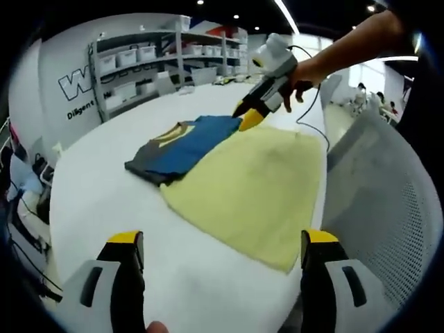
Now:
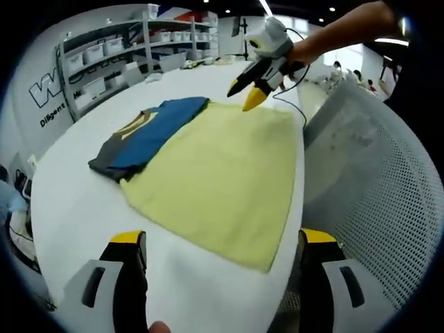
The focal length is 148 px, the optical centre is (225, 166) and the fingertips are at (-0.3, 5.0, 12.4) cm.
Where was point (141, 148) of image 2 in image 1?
[180, 157]
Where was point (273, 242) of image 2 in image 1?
[295, 247]
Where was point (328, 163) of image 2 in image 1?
[347, 185]
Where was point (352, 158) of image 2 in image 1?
[368, 181]
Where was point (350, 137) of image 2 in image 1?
[371, 161]
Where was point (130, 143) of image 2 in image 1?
[168, 152]
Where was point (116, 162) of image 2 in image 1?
[154, 167]
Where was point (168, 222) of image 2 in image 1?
[204, 225]
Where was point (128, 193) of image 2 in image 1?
[168, 197]
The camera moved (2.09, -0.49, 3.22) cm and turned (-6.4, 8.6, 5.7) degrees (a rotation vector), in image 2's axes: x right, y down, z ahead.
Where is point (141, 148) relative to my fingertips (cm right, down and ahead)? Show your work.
In image 1: (180, 157)
Lens distortion: too large to triangulate
Depth by eye ≈ 25.8 cm
Right of the camera ≈ -16.6 cm
Down from the camera ≈ -3.6 cm
Offset = (right, down, depth) - fingertips = (-16.6, -3.6, 25.8) - (-0.3, 5.0, 12.4) = (-16.3, -8.6, 13.4) cm
Would the fingertips close on that exact spot? no
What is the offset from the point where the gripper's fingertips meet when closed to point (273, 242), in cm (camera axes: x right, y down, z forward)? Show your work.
In image 1: (295, 247)
Lens distortion: too large to triangulate
Depth by eye ≈ 14.3 cm
Right of the camera ≈ 5.4 cm
Down from the camera ≈ 8.5 cm
Offset = (right, down, depth) - fingertips = (5.4, 8.5, 14.3) - (-0.3, 5.0, 12.4) = (5.7, 3.5, 1.9) cm
Would the fingertips close on that exact spot? no
